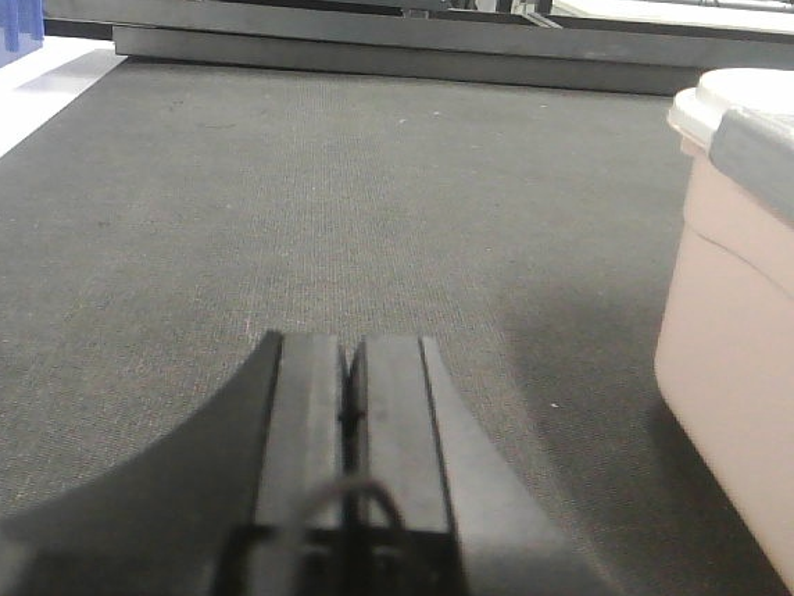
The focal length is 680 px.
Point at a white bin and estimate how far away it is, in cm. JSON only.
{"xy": [725, 356], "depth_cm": 26.6}
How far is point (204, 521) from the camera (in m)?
0.065
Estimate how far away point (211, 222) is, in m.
0.497
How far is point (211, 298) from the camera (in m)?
0.400
